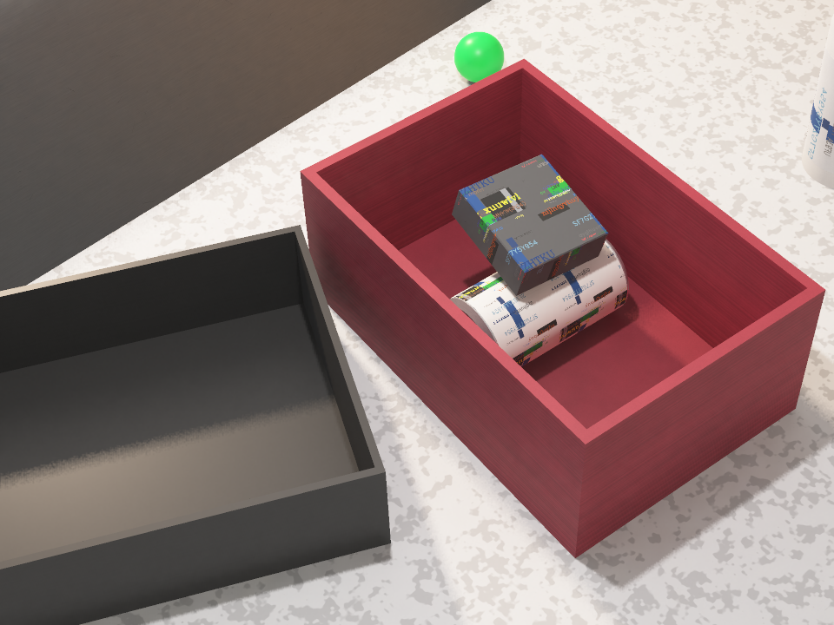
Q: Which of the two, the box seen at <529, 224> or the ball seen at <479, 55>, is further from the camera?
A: The ball.
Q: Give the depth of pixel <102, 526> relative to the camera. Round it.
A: 98 cm.
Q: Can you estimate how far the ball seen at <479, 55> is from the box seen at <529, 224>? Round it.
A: 28 cm.
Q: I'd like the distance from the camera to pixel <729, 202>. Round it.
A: 117 cm.
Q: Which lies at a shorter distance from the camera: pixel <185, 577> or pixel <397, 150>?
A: Pixel <185, 577>.
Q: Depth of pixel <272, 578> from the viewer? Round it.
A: 95 cm.
